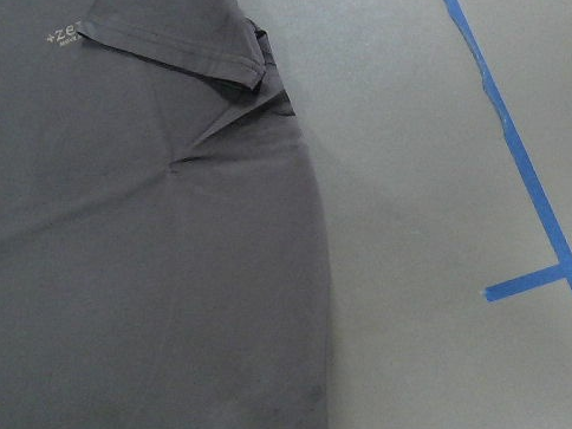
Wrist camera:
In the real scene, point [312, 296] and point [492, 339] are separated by 122 mm, point to point.
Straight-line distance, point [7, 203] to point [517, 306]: 376 mm.
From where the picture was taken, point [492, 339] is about 365 mm away.
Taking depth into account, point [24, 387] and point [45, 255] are 93 mm apart.
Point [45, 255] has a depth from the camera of 399 mm.
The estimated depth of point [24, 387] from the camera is 381 mm.
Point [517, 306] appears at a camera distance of 367 mm.
